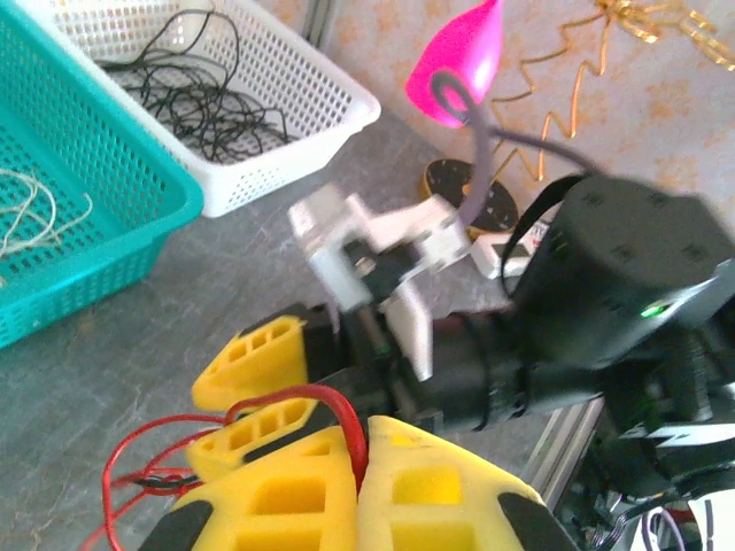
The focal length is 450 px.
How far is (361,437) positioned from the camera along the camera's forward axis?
0.080 meters

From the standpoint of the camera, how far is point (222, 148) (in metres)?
0.535

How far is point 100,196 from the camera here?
42.8cm

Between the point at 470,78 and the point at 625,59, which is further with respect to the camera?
the point at 625,59

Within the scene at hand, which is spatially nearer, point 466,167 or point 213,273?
point 213,273

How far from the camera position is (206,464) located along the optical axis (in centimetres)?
17.6

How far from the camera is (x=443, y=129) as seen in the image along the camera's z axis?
2.460ft

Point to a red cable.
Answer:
(350,413)

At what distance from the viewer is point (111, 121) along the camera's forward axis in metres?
0.379

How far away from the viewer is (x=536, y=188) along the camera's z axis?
711 millimetres

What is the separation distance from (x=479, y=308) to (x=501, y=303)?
0.119 ft

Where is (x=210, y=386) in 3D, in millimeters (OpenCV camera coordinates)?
(-73, 53, 219)

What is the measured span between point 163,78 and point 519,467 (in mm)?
620

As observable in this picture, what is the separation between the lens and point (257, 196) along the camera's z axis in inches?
19.95

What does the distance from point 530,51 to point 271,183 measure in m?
0.423

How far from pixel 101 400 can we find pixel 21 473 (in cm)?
6.3

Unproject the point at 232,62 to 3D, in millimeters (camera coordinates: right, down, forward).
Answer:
(-178, -295, 618)

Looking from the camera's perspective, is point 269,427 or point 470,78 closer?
point 269,427
